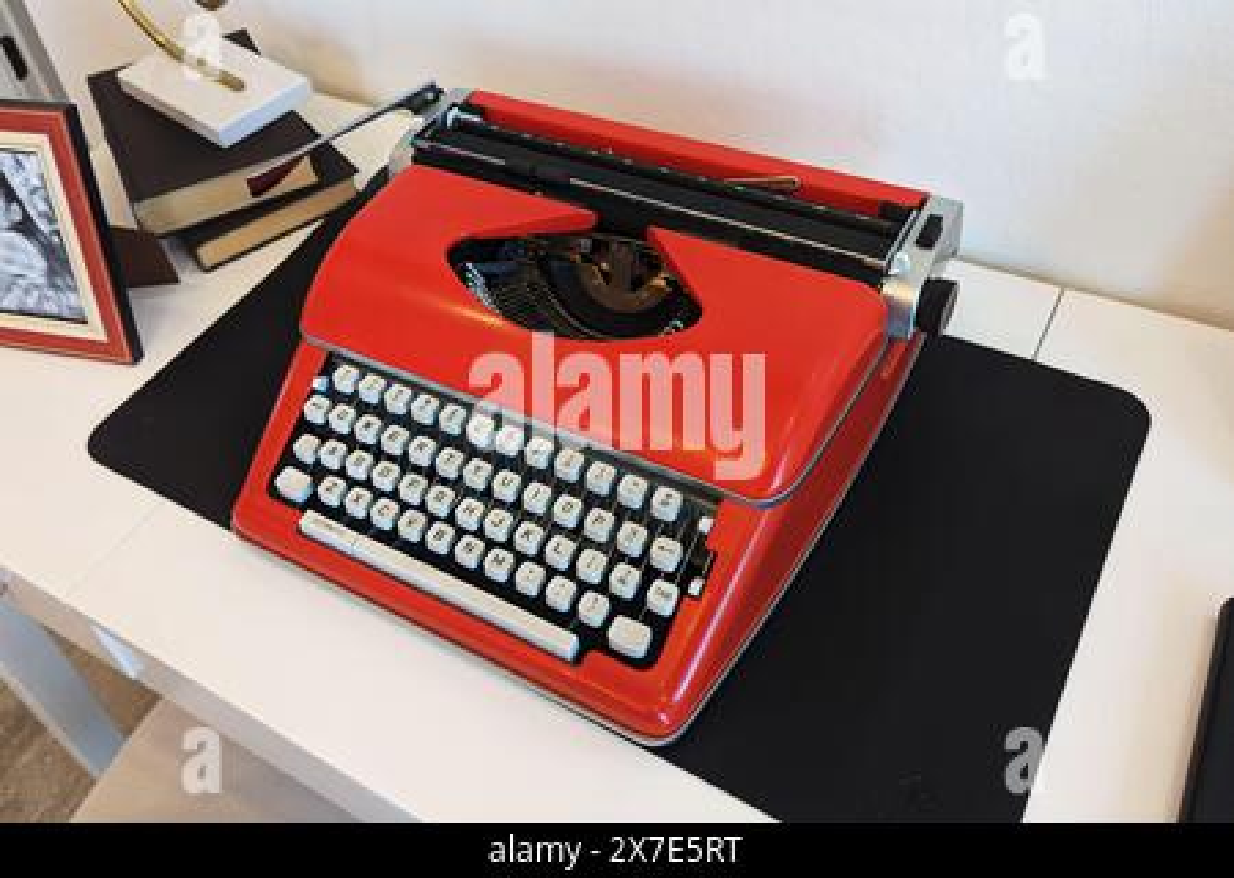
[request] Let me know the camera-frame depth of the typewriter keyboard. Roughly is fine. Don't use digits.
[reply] eighty-seven centimetres
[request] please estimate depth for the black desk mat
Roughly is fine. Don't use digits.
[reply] eighty-eight centimetres
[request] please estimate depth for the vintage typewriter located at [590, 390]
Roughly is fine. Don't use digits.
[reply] eighty-eight centimetres
